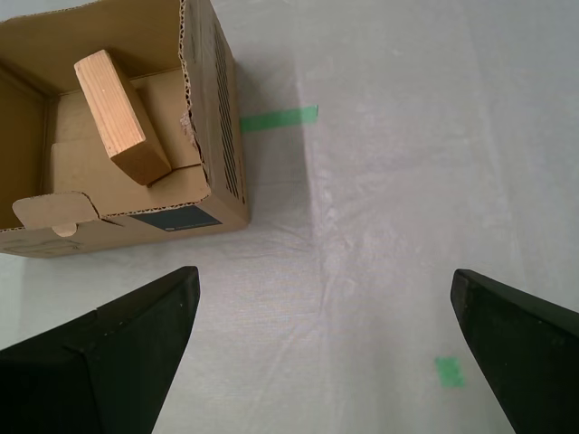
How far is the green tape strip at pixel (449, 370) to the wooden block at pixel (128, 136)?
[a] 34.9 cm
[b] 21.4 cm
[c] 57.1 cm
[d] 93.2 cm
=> [a]
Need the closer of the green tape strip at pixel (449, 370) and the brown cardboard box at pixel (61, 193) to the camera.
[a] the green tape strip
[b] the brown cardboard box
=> [b]
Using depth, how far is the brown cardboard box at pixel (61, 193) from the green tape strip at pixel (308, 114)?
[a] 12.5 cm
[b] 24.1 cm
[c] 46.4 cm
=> [b]
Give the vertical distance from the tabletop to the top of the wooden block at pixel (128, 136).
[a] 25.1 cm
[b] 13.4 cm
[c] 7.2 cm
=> [c]
